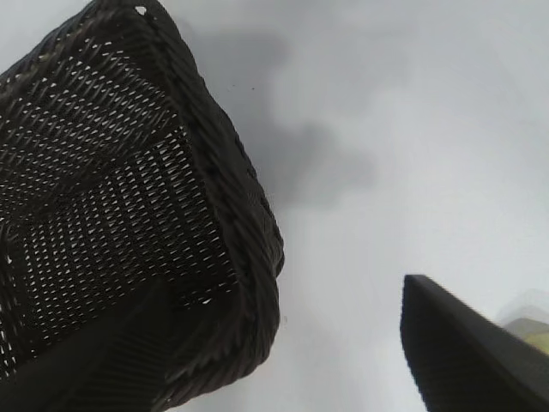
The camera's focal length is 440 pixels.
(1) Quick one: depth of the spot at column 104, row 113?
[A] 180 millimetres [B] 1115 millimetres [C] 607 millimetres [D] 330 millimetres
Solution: D
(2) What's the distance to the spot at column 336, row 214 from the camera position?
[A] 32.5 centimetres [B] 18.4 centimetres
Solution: A
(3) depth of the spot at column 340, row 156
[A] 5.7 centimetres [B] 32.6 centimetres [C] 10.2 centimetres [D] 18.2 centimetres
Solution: B
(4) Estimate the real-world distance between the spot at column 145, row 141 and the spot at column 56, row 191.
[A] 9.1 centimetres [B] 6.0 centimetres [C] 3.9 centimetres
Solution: A
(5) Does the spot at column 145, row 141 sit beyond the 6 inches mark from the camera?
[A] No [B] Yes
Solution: B
